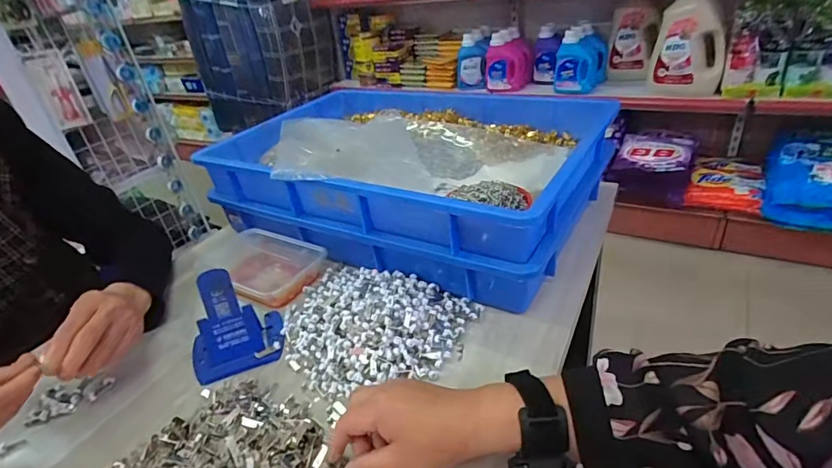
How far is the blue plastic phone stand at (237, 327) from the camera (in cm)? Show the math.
Opposite edges: (215, 268), (215, 382)
Real size ≈ 12.7 cm
Size in pixels = 382 - 268 = 114 px
Focal length ≈ 460 px
Depth = focal length * real size / size in pixels = 460 * 12.7 / 114 = 51.2 cm
